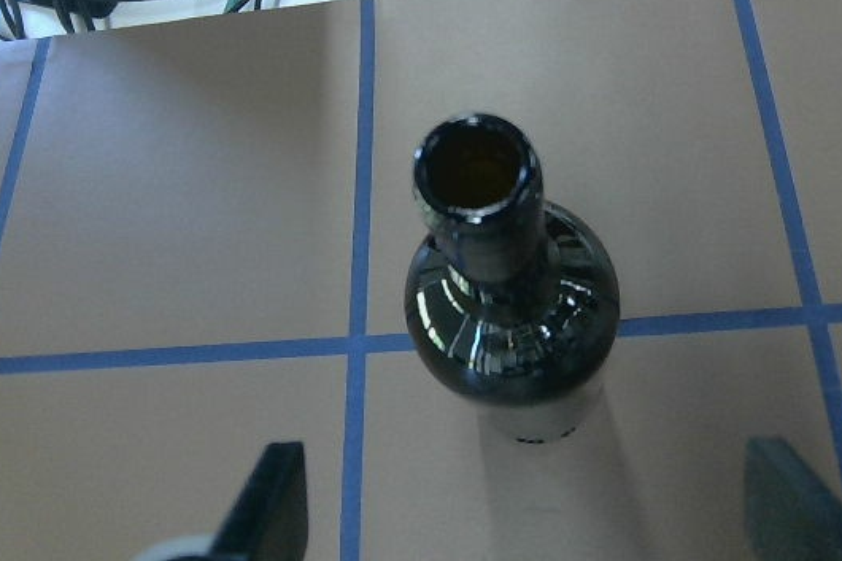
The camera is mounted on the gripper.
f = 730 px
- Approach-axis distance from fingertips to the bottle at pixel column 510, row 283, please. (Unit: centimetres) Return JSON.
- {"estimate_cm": 3.9}
